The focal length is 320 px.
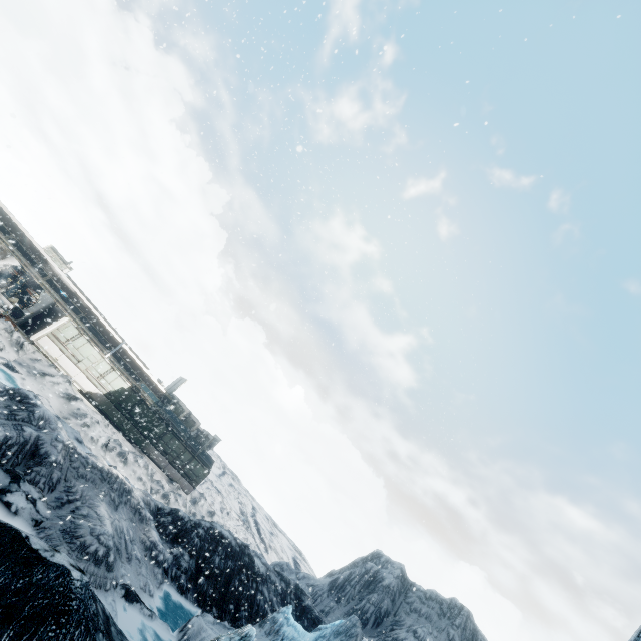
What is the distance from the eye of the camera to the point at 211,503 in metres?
36.1

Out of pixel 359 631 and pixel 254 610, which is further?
pixel 254 610

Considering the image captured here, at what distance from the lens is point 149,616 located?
11.1 meters

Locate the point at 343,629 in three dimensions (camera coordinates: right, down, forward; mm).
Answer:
(945, 12955, 13438)

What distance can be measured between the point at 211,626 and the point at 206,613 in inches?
47.1

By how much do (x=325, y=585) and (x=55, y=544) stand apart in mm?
31164

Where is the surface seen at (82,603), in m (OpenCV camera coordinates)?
(-4.99, 5.93, 6.72)

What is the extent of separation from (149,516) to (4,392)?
8.41 meters

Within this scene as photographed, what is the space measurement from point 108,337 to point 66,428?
1136 cm

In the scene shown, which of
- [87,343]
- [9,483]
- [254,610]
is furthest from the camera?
[87,343]

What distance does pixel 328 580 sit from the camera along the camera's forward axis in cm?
3416

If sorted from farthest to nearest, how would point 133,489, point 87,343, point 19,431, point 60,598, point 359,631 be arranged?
point 87,343 > point 133,489 > point 359,631 > point 19,431 > point 60,598

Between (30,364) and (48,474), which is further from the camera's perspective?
(30,364)

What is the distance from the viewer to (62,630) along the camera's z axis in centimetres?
612

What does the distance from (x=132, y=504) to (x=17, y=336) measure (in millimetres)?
14845

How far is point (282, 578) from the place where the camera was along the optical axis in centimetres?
2409

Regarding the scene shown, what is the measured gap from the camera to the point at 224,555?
62.0 ft

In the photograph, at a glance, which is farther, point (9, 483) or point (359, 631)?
point (359, 631)

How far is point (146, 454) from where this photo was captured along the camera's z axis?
1090 inches

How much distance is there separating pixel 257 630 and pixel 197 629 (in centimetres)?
297

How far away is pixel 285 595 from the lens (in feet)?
75.6

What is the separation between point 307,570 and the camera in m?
58.8

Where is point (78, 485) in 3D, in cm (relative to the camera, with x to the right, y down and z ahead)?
(-909, 619, 1205)
